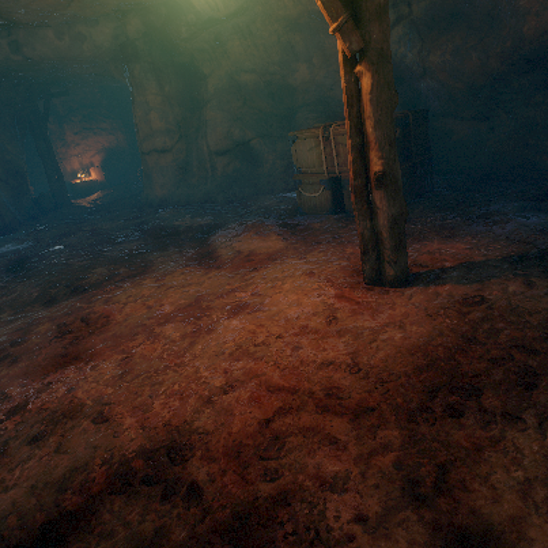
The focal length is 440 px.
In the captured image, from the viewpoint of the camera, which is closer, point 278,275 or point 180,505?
point 180,505

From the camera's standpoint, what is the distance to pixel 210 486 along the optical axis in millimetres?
2877

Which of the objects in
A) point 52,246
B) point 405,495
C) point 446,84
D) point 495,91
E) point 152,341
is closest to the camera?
point 405,495

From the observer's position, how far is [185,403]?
3702mm

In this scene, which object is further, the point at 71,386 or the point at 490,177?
the point at 490,177

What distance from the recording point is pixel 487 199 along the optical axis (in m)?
7.87

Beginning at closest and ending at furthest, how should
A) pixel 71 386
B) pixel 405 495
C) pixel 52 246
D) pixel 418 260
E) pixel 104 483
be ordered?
1. pixel 405 495
2. pixel 104 483
3. pixel 71 386
4. pixel 418 260
5. pixel 52 246

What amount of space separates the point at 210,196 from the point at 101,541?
420 inches

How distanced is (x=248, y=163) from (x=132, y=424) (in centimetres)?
1056

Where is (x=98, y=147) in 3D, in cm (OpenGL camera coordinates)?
(-868, 629, -2162)

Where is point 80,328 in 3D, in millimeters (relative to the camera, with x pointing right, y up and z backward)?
(-2335, -655, -5342)

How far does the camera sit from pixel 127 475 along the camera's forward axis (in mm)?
3098

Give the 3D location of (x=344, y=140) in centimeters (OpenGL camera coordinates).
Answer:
(130, 244, -787)

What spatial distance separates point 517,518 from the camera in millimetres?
2245

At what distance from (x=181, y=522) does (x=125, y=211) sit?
12130 millimetres

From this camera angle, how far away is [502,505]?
2.33 m

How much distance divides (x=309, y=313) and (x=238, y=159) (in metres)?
9.23

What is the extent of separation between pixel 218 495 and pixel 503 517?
5.40 ft

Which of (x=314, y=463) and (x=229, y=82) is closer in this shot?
(x=314, y=463)

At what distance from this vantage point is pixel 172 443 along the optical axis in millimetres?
3306

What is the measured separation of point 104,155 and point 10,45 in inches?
417

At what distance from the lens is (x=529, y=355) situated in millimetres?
3452

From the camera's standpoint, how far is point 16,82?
14.4m
